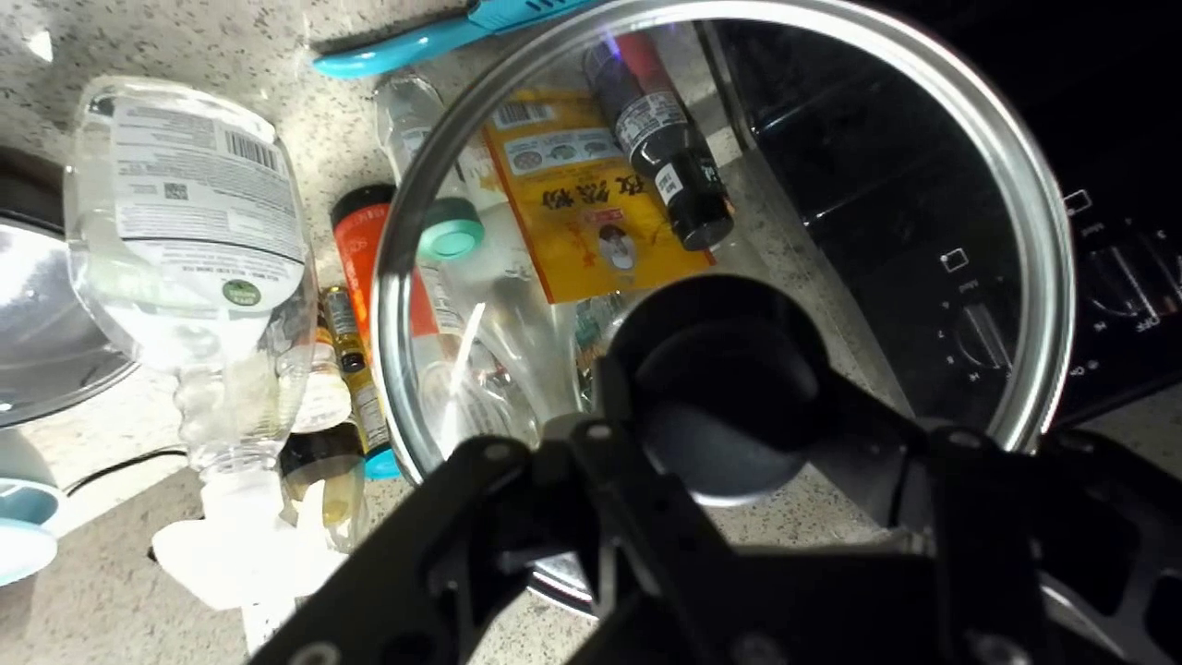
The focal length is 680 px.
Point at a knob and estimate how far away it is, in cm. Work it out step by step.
Pixel: (1130, 271)
Endpoints: (1131, 237), (1131, 316)
Span in pixels = 316 - 237 = 79 px
Physical span: about 4.7 cm
Distance = focal length * physical span / span in pixels = 680 * 4.7 / 79 = 40.5 cm
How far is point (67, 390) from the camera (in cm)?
49.7
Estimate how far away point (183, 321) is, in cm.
33.6
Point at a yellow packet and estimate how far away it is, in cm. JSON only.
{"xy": [601, 241], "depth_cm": 44.0}
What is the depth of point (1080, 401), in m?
0.41
